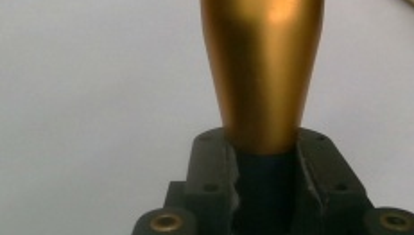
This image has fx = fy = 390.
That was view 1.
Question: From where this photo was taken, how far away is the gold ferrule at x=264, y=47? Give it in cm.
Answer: Roughly 7.1 centimeters

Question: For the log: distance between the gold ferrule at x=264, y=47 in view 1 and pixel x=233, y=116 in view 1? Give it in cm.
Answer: Roughly 1.5 centimeters

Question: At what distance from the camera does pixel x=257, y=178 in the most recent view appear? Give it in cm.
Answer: Roughly 7.9 centimeters

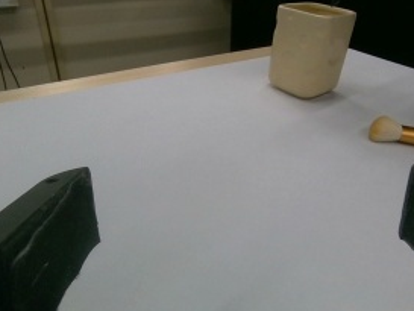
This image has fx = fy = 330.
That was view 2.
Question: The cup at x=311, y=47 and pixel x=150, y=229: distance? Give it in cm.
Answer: Roughly 30.2 centimeters

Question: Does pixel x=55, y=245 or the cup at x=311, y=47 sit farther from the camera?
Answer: The cup at x=311, y=47

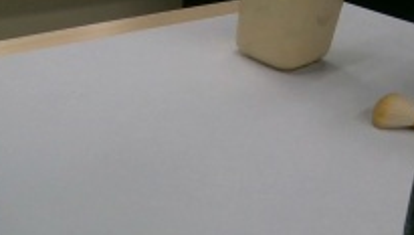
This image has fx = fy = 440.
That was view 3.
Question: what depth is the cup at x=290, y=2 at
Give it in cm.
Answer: Roughly 42.6 centimeters

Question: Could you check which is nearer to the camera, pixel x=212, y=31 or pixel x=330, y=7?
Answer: Pixel x=330, y=7

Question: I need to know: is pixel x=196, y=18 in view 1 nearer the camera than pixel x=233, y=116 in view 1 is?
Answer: No

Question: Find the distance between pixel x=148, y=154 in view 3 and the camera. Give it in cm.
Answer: Roughly 30.8 centimeters

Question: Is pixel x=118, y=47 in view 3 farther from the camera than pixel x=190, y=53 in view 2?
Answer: No

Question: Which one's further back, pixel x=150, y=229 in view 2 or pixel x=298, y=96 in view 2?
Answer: Pixel x=298, y=96 in view 2

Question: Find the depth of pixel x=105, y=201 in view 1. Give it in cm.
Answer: Roughly 20.0 centimeters

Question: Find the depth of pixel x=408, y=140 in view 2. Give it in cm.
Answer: Roughly 35.3 centimeters

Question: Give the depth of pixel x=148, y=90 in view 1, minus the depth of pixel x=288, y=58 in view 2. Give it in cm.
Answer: -18.0 centimeters

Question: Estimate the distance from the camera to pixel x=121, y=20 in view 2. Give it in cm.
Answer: Roughly 152.5 centimeters

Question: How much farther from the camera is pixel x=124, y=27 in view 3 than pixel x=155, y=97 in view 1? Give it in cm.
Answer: 34.2 centimeters

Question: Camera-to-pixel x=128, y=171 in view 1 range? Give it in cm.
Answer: Roughly 21.2 centimeters

